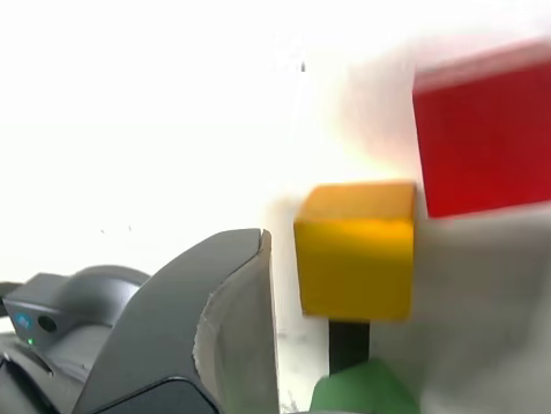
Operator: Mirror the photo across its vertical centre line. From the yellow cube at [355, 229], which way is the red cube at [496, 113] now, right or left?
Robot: left
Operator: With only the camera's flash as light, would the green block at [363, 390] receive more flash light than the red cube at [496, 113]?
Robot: no
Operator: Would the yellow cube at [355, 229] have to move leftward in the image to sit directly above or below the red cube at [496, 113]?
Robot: no
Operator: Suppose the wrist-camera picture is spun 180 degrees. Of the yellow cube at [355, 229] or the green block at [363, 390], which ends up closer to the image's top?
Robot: the green block
